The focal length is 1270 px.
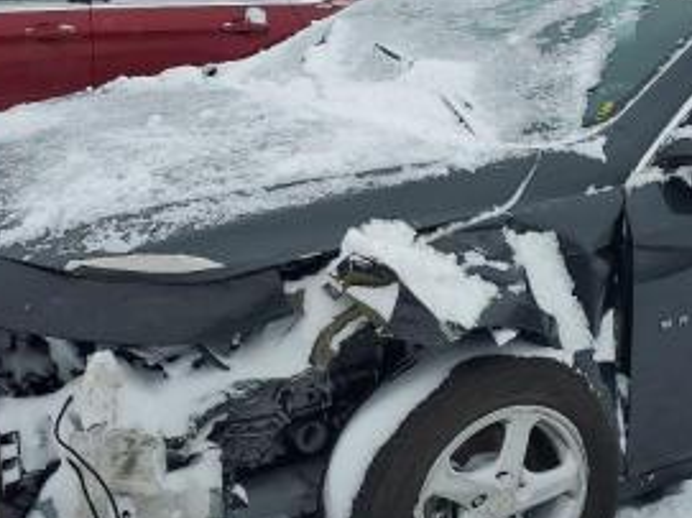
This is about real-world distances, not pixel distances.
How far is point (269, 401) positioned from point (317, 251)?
0.35 metres

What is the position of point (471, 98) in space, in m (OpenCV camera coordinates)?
(0.34, -0.43, 3.45)

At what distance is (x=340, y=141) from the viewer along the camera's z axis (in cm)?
326

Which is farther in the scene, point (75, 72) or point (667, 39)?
point (75, 72)

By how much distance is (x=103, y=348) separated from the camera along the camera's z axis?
2.75 m

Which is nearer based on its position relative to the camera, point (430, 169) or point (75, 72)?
point (430, 169)

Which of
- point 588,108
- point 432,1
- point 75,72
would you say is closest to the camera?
point 588,108

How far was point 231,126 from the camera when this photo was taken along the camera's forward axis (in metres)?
3.47

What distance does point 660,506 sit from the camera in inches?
138

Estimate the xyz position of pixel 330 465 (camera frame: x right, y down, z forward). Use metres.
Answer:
(-0.04, 0.47, 2.91)

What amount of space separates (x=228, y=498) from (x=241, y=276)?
51 centimetres

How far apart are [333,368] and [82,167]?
0.79 metres

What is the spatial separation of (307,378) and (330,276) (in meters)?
0.25

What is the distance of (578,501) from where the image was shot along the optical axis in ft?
10.3

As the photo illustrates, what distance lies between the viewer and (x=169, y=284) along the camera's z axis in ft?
9.03

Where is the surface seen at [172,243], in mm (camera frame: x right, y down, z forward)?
(-367, -31, 2792)

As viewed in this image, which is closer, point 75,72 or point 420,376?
point 420,376

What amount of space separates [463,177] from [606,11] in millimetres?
872

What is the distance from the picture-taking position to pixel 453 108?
342 cm

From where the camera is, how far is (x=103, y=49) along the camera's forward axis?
6.60 meters

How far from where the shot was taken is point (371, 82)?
3.76 meters

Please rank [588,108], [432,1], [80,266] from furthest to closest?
[432,1] → [588,108] → [80,266]

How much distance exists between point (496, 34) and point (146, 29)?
11.0ft
